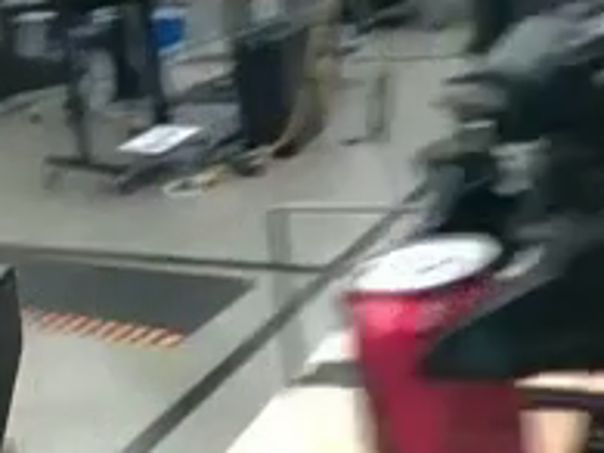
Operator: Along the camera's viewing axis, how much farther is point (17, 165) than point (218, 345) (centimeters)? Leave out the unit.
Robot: 209.0
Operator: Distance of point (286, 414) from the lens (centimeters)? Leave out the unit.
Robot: 70.6
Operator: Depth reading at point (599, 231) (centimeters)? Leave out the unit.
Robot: 34.6
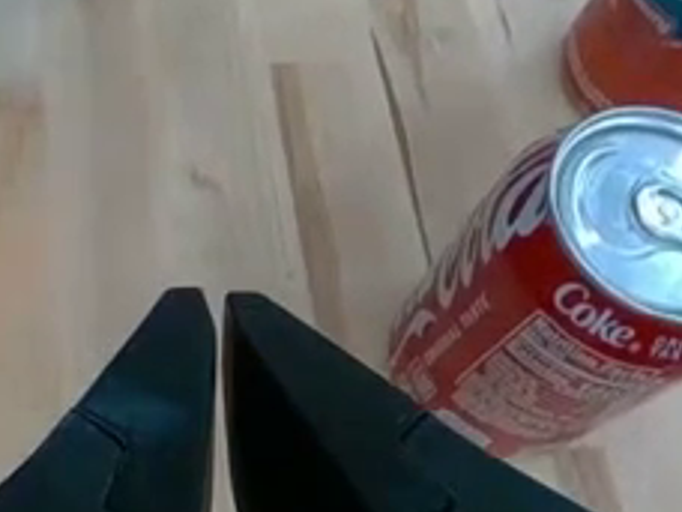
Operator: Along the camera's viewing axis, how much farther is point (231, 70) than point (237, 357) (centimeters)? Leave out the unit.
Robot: 28.0
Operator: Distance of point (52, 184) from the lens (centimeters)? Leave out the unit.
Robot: 33.6
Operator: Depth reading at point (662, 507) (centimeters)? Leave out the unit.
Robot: 34.2
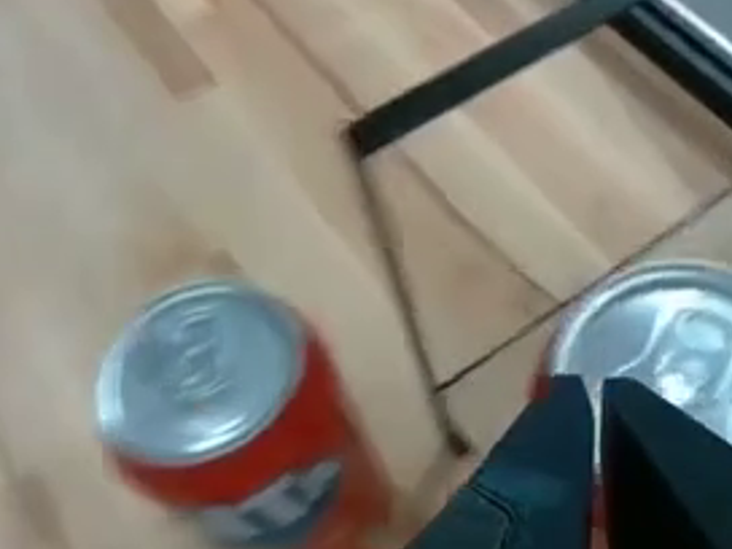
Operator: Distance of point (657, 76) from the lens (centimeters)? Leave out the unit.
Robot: 42.7
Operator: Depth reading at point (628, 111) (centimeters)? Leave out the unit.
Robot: 41.8
